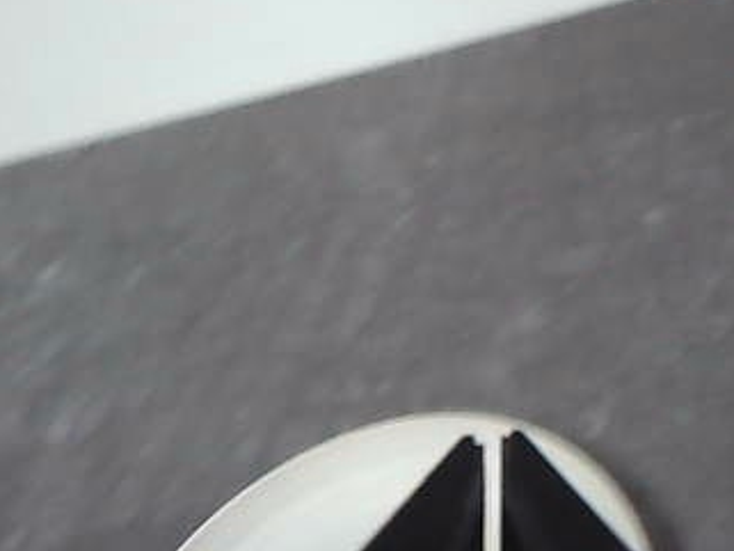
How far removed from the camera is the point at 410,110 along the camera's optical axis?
2.364 feet

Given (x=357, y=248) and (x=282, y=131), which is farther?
(x=282, y=131)

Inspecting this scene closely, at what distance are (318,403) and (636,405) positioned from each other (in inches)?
6.24

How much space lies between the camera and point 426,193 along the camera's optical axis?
0.621 m

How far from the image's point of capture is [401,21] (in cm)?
78.2

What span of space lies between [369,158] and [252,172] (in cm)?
9.6

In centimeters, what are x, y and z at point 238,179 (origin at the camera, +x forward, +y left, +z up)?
(73.7, 8.9, 6.8)

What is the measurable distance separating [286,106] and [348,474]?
1.446 feet

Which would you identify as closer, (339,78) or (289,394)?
(289,394)

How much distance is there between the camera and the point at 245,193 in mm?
715

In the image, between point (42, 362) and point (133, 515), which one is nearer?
point (133, 515)

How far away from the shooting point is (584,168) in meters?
0.574

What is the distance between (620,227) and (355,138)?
0.256 meters

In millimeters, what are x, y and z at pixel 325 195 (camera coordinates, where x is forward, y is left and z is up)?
(668, 26, 52)

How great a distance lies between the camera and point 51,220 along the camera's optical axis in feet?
2.631

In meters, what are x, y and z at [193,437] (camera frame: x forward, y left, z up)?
(0.520, 0.083, -0.078)

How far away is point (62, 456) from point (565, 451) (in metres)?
0.283

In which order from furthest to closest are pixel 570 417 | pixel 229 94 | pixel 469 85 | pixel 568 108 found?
pixel 229 94 > pixel 469 85 > pixel 568 108 > pixel 570 417

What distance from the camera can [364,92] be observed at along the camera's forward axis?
77.5 cm

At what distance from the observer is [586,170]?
0.573 metres

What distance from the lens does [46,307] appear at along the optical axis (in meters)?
0.691

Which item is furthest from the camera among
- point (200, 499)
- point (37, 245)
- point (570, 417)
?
point (37, 245)

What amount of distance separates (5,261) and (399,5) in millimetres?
339
